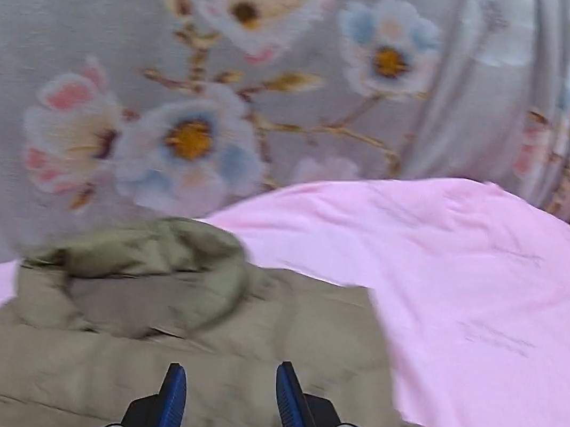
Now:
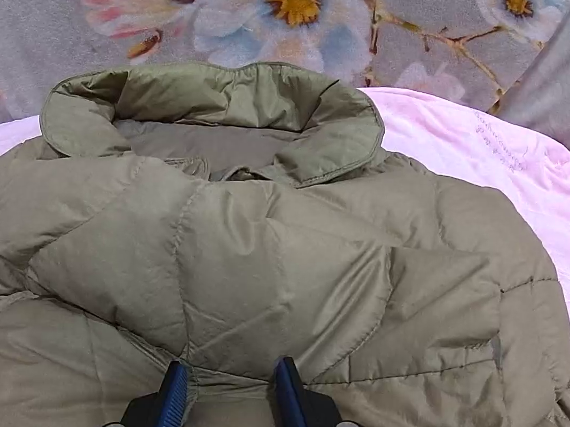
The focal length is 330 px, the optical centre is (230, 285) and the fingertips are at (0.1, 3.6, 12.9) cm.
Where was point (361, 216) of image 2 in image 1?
[225, 355]
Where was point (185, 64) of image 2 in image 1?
[108, 228]
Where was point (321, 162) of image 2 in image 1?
[194, 316]
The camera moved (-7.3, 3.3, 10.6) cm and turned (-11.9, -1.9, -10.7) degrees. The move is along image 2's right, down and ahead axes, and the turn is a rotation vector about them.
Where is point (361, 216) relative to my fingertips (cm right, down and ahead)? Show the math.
In image 1: (225, 355)
Lens distortion: too large to triangulate
Depth by eye ≈ 15.0 cm
Right of the camera ≈ 6.5 cm
Down from the camera ≈ -3.4 cm
From the fingertips = (right, down, depth) − fingertips = (6.5, -3.4, 15.0) − (0.1, 3.6, 12.9) = (6.4, -7.0, 2.1) cm
If I closed now, would that point be between the fingertips? no
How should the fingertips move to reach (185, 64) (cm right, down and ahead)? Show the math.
In image 1: (108, 228)
Lens distortion: too large to triangulate
Depth by eye ≈ 24.1 cm
Right of the camera ≈ -3.9 cm
Down from the camera ≈ -19.4 cm
From the fingertips = (right, down, depth) − fingertips = (-3.9, -19.4, 24.1) − (0.1, 3.6, 12.9) = (-4.0, -23.0, 11.2) cm
If I closed now, would that point be between the fingertips? no
